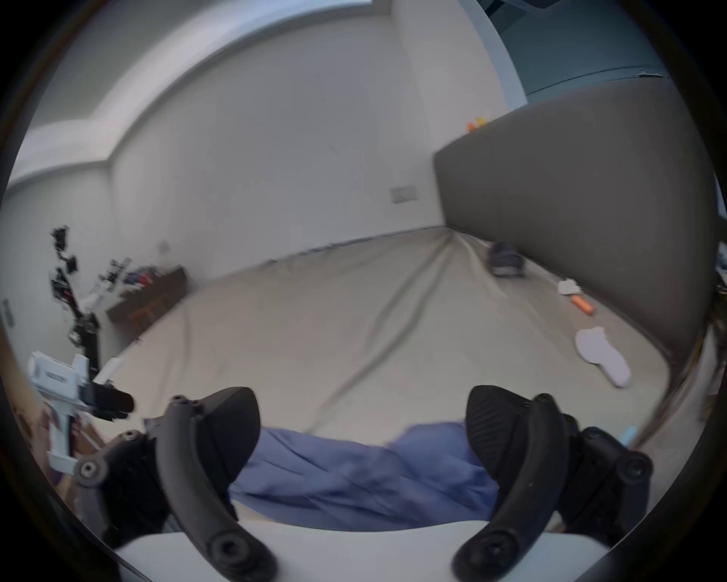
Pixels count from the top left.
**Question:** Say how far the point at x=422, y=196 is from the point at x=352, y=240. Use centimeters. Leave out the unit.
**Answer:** 57.8

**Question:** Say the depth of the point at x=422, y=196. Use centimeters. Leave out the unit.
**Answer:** 135.3

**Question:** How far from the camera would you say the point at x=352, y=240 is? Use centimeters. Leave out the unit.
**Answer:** 148.2

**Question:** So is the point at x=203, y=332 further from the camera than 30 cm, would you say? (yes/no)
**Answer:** Yes

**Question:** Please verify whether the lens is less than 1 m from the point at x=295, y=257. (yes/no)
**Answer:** No

